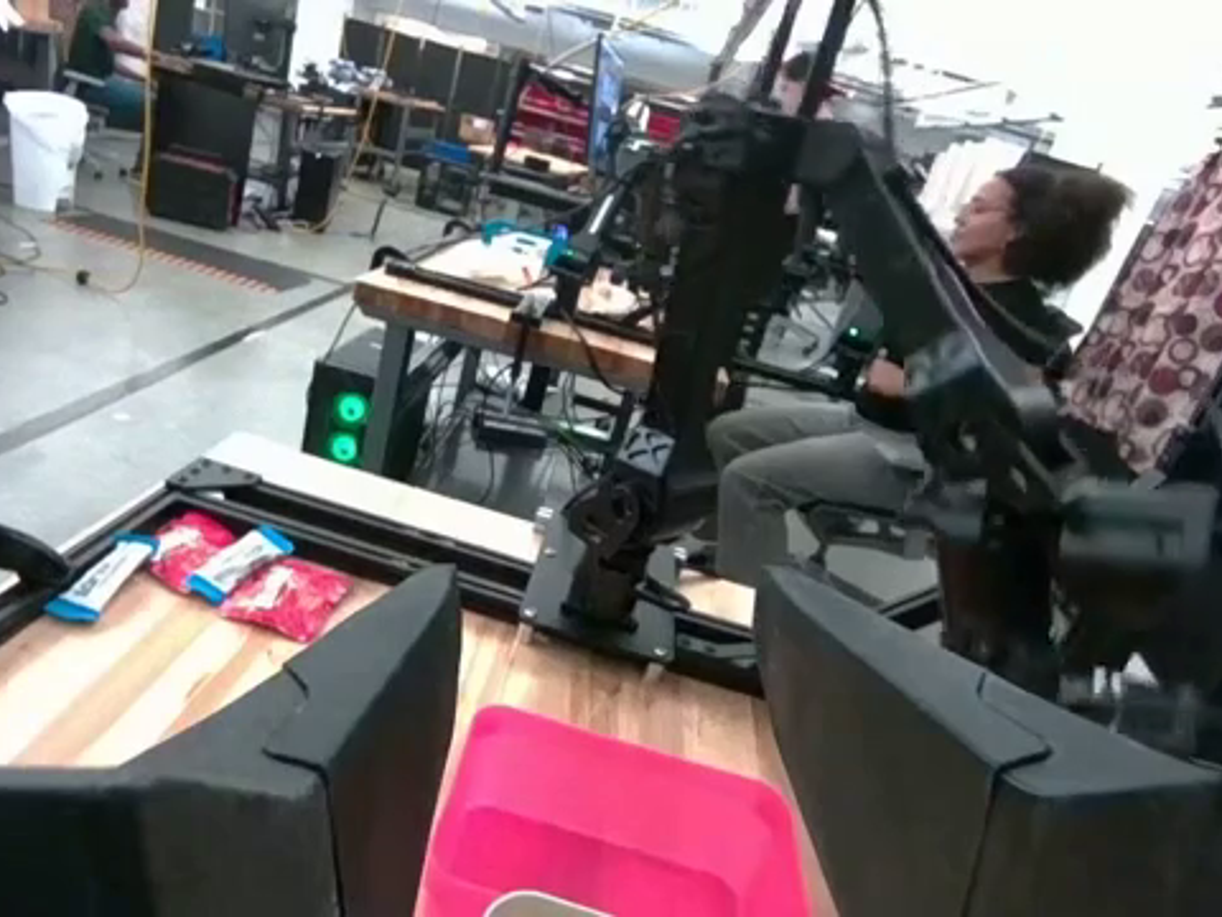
What's the red candy packet @ (291, 594)'s width? Tell me briefly.
The width across the red candy packet @ (291, 594) works out to 7.2 centimeters.
The red candy packet @ (291, 594) — depth? Tell me briefly.
Measured from the camera, the red candy packet @ (291, 594) is 62.5 centimeters away.
